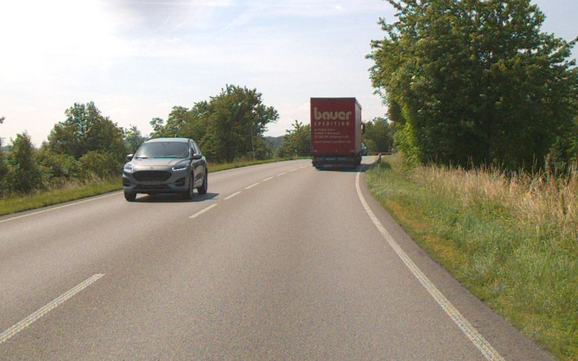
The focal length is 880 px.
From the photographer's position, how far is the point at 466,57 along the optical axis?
33.3 meters

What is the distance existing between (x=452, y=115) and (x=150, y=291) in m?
27.2

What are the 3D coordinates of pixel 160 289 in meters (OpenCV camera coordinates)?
(-1.34, 1.08, 9.31)

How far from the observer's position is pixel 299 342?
22.3 ft

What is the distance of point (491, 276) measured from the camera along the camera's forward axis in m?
10.0

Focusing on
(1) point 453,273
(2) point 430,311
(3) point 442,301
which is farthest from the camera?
(1) point 453,273

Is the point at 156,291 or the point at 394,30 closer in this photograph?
the point at 156,291

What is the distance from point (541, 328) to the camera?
287 inches

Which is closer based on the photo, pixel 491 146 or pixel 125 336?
pixel 125 336

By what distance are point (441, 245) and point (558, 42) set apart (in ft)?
90.3

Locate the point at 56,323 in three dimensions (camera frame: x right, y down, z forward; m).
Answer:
(-1.97, 1.16, 7.58)

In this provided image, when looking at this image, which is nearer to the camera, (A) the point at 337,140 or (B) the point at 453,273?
(B) the point at 453,273

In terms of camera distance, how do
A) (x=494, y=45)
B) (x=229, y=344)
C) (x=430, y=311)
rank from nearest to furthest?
(x=229, y=344), (x=430, y=311), (x=494, y=45)

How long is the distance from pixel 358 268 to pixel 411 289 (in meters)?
1.54

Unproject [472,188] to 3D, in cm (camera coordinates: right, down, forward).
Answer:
(422, 17, 2013)

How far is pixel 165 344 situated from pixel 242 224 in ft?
32.4

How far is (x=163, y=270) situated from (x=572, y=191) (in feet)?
30.3

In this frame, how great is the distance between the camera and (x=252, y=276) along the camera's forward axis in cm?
1002

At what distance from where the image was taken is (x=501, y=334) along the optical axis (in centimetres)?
716

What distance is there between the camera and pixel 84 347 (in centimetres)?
665

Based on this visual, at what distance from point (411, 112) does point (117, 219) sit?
65.2 ft

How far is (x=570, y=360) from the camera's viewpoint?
6.30 metres

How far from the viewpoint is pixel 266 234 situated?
14.8m
